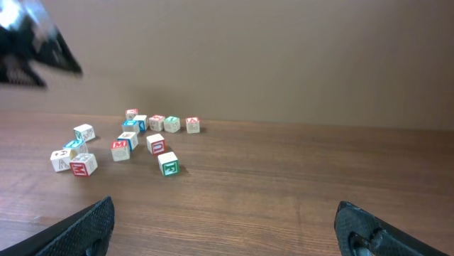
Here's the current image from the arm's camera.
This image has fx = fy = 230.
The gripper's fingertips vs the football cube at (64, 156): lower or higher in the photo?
lower
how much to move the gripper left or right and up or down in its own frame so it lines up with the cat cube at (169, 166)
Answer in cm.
left by 10.1 centimeters and down by 16.2 centimeters
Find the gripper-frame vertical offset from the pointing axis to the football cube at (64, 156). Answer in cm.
down by 15.1 centimeters
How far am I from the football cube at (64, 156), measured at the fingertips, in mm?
439 millimeters
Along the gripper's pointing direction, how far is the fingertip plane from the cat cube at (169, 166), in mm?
272 millimeters
